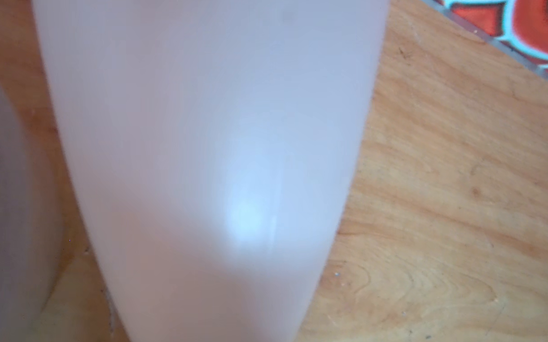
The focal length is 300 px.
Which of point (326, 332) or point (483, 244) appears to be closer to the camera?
point (326, 332)

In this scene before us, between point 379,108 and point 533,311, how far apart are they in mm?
145

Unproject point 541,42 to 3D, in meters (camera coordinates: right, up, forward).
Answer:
(0.194, 0.088, 0.276)

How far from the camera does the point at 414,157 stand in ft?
0.576

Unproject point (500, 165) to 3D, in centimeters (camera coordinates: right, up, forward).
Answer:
(13.2, 0.2, 21.2)

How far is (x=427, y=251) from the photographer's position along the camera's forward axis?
0.166 meters

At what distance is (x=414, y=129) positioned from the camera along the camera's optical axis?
18.0cm

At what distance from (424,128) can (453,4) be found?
0.114 metres

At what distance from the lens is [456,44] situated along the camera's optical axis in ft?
0.701

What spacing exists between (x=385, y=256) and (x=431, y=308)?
3.6 centimetres

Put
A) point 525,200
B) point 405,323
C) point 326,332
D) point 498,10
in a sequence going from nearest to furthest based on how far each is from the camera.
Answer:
point 326,332 < point 405,323 < point 525,200 < point 498,10

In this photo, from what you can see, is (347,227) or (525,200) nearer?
(347,227)

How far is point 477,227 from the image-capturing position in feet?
0.620

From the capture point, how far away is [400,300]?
0.493 feet

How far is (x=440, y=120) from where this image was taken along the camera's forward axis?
192 mm

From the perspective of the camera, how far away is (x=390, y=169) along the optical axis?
0.165m

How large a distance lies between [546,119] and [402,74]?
5.21 inches
